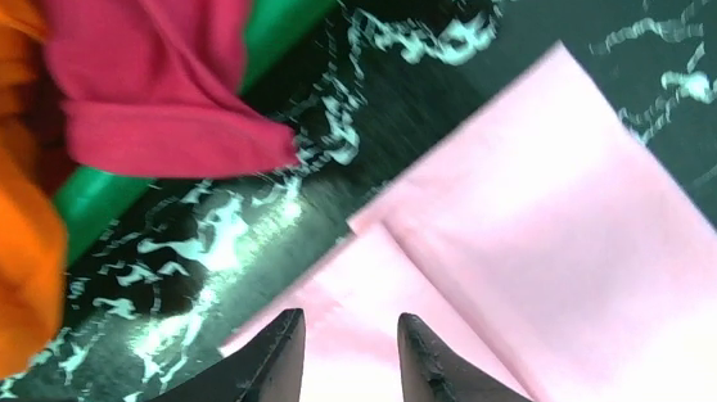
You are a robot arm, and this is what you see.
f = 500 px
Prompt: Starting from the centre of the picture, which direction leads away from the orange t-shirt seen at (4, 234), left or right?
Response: right

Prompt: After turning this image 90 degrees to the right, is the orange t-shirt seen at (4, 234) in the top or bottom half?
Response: top

